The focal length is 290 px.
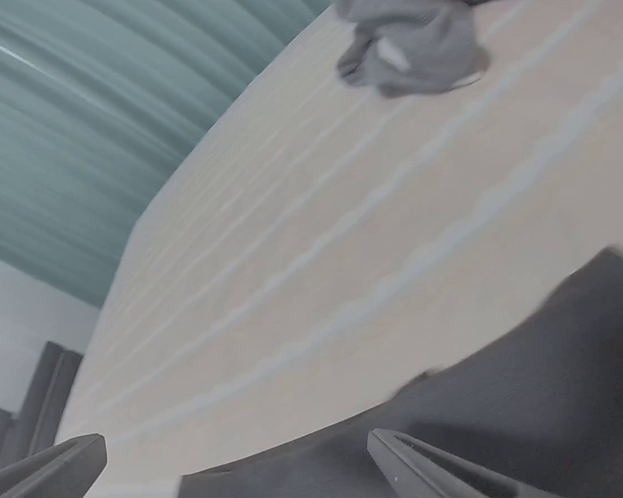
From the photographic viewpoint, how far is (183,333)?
0.332 meters

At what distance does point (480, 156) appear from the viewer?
19.2 centimetres

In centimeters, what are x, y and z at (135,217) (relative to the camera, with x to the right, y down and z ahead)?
(-110.5, -23.6, 163.2)

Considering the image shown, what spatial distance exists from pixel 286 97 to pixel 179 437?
61.2 centimetres

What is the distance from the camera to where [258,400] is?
0.198 meters

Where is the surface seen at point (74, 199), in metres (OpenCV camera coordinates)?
(-1.449, -0.377, 1.426)

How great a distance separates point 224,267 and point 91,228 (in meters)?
1.839

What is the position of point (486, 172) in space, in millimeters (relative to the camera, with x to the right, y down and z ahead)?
(115, -51, 184)

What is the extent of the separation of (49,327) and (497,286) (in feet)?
8.447

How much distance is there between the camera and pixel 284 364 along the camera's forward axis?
203mm

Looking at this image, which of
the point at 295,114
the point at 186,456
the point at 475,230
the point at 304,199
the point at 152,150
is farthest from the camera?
the point at 152,150

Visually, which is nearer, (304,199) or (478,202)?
(478,202)

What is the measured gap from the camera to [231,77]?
4.192 ft

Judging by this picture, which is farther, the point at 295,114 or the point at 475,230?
the point at 295,114

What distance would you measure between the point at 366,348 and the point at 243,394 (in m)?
0.110

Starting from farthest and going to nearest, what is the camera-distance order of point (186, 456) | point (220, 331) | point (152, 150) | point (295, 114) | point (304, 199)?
point (152, 150), point (295, 114), point (304, 199), point (220, 331), point (186, 456)

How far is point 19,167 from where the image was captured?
45.74 inches

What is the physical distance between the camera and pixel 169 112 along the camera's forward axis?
1.298 metres

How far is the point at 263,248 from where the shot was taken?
31.2 centimetres

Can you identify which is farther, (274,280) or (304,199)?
(304,199)

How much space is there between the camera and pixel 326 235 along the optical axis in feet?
0.835

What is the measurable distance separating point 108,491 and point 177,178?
1048mm

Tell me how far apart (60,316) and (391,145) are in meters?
2.556
